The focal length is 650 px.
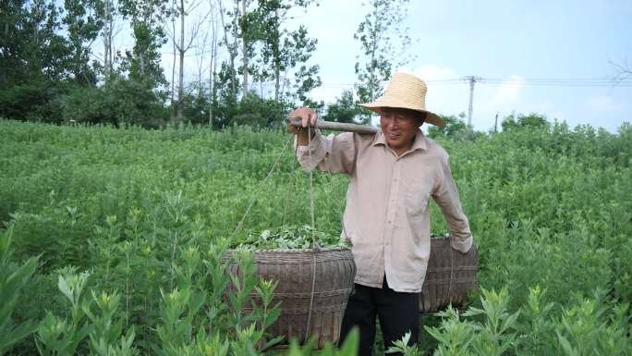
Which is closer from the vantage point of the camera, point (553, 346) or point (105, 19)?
point (553, 346)

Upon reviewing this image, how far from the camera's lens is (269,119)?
2902 cm

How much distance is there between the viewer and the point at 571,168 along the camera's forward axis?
855cm

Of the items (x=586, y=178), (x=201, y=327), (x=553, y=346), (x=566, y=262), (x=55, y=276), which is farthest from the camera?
(x=586, y=178)

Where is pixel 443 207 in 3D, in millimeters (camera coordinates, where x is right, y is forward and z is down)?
(724, 3693, 169)

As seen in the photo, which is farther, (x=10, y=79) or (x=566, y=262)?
(x=10, y=79)

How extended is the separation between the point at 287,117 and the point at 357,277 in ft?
3.06

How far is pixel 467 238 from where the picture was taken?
406cm

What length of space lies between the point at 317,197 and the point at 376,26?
2572 cm

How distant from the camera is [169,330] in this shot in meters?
1.60

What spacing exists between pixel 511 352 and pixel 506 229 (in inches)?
98.7

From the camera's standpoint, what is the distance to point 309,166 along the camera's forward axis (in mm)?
3361

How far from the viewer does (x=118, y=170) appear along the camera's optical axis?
1010 centimetres

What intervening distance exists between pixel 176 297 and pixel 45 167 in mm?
9320

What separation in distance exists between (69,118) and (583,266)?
25.5 meters

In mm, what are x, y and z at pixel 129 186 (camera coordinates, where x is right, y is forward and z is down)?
(-2283, 7941, 102)

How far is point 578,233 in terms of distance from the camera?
4.76m

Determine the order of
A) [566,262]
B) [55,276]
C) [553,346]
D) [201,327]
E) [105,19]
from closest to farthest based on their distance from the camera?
[201,327]
[553,346]
[55,276]
[566,262]
[105,19]

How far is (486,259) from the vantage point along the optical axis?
17.5ft

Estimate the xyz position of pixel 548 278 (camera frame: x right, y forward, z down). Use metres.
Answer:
(1.33, 3.72, 0.58)

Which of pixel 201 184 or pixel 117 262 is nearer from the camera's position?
pixel 117 262

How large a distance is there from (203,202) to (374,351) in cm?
305

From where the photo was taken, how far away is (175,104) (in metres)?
33.2
